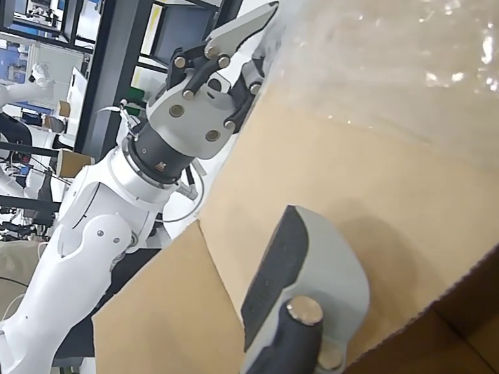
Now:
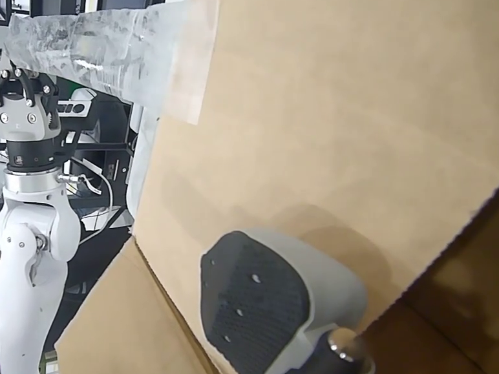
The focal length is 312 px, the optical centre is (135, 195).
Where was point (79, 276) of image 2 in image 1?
hidden
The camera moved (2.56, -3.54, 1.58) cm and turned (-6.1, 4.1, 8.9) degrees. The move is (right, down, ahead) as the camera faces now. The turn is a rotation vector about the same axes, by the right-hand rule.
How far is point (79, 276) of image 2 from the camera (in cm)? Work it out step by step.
Match in image 1: hidden, so can't triangulate
Depth: about 88.9 cm
